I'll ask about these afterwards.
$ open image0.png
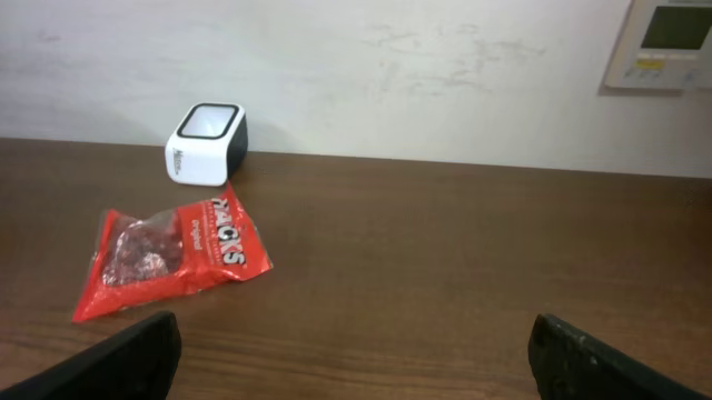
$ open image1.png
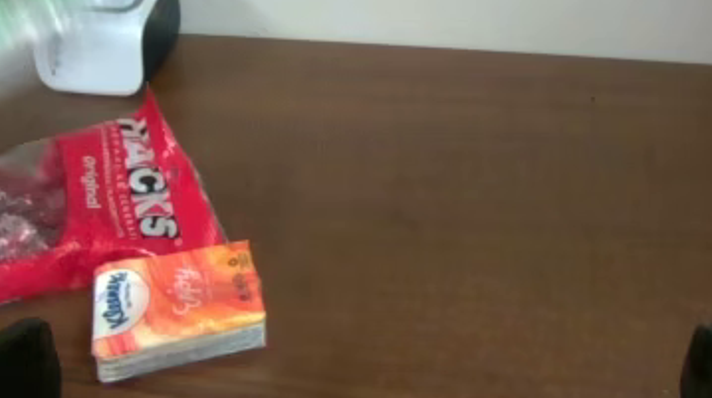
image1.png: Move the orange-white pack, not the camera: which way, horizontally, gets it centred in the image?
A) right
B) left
A) right

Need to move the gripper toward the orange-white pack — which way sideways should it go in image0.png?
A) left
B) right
A) left

